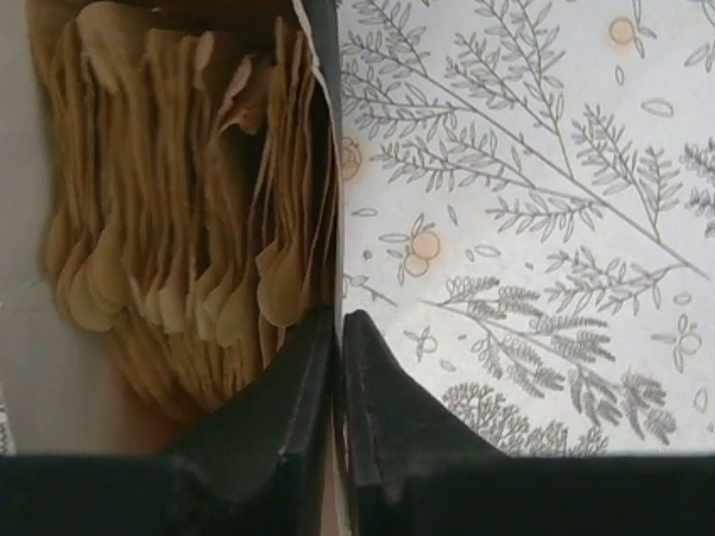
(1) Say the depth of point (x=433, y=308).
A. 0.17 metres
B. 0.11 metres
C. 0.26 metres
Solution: C
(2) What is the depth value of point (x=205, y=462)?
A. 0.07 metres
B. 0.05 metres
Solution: A
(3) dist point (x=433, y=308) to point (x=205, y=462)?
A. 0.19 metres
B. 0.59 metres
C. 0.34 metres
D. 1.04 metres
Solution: A
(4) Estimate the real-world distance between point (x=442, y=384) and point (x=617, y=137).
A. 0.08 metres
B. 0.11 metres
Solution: B
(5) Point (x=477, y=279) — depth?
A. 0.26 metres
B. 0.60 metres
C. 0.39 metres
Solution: A
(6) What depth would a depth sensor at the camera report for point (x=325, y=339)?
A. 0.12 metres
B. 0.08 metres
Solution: A
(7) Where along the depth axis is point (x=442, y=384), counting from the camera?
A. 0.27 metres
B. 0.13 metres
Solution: A
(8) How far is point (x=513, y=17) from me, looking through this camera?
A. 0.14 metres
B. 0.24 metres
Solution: B
